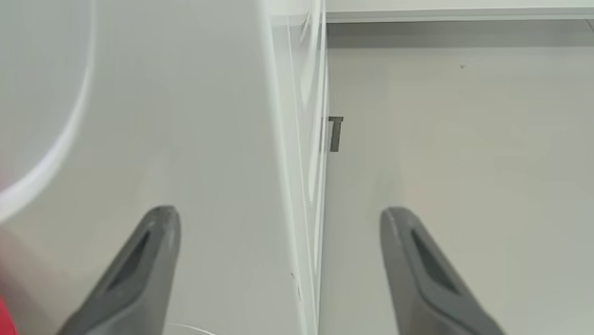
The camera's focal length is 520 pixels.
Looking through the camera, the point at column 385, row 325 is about 52.8 cm away.
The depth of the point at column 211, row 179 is 28.1 cm.
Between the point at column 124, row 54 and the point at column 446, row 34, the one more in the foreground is the point at column 124, row 54.
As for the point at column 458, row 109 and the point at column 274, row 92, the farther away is the point at column 458, row 109.
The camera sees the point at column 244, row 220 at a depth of 30.2 cm.
